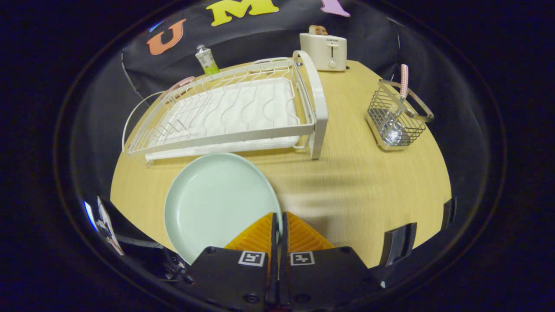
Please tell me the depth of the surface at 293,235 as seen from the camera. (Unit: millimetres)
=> 97 millimetres.
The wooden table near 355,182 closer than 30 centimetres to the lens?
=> Yes.
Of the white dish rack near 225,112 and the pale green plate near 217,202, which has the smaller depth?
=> The pale green plate.
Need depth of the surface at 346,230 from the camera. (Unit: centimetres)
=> 14.3 centimetres.
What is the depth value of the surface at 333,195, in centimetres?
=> 17.3 centimetres.
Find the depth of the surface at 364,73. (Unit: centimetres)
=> 38.7 centimetres.
